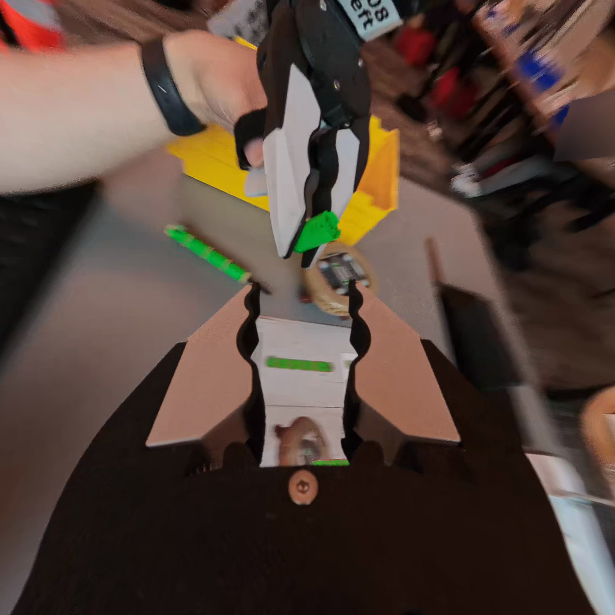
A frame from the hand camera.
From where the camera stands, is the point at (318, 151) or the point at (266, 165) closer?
point at (266, 165)

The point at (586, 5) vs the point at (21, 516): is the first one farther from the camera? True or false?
True

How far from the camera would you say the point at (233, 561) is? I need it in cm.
4.1

